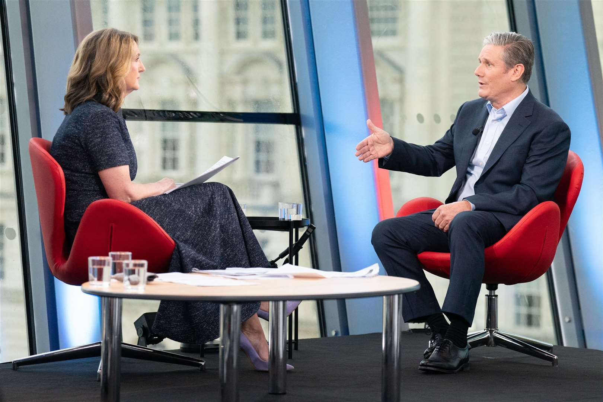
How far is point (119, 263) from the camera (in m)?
8.620
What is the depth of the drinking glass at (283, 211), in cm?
1020.6
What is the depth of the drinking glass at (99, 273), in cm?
854.5
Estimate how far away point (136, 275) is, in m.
8.484
